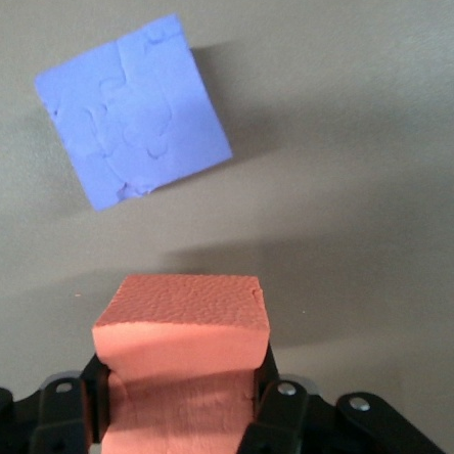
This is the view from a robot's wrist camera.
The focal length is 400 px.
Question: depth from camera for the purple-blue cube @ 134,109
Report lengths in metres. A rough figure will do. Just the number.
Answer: 0.15

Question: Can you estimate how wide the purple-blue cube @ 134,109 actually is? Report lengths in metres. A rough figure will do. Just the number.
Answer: 0.06

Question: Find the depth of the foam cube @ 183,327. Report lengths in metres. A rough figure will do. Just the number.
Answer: 0.13

